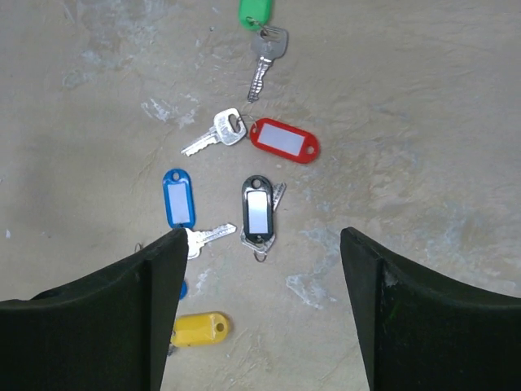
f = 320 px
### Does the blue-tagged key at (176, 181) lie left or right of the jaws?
Left.

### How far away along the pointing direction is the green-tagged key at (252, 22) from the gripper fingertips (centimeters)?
15.0 cm.

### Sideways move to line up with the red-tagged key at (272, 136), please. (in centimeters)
Right 0.6 cm.

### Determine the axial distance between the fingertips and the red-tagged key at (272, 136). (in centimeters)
9.0 cm.

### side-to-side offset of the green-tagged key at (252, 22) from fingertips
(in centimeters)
Left 0.8 cm.

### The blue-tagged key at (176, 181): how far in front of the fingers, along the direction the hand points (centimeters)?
8.1 cm.

